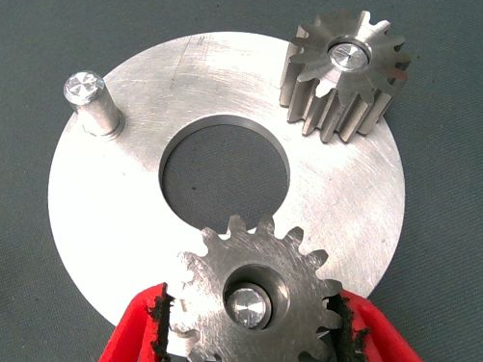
1. width of the small silvery spur gear at (344, 70)?
38 mm
2. What's the depth of the small silvery spur gear at (344, 70) in this frame?
122 mm
